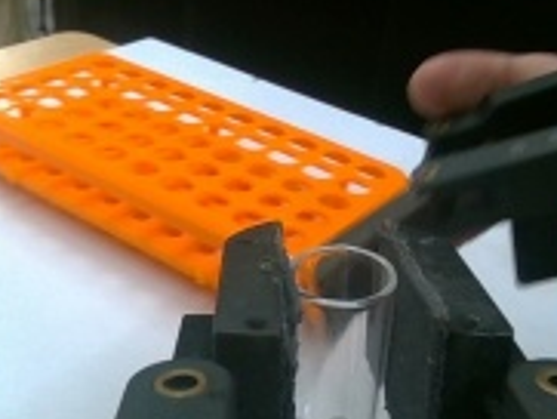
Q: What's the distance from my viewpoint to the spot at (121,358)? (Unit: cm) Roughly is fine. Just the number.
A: 30
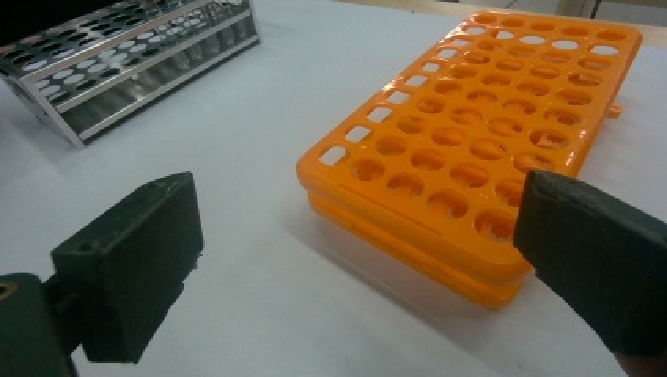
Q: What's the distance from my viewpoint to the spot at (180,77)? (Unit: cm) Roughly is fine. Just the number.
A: 36
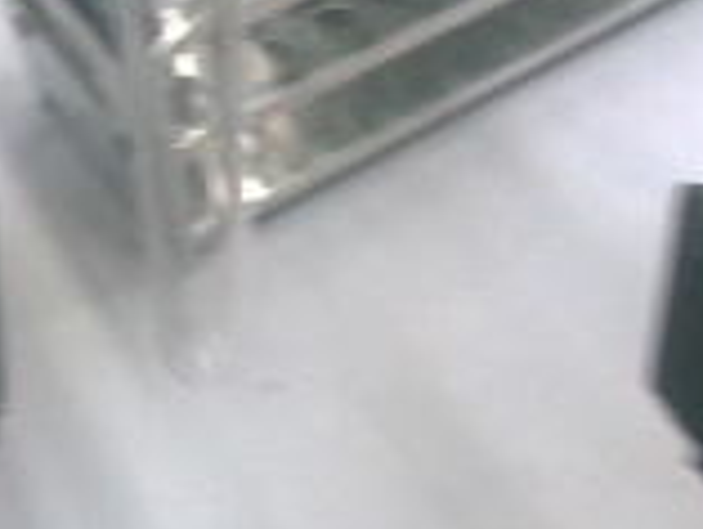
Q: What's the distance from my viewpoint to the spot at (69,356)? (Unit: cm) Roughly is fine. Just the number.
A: 25
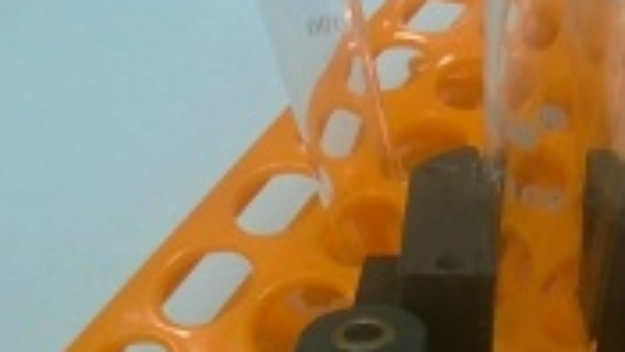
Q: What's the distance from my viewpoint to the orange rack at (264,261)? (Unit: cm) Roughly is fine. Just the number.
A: 15
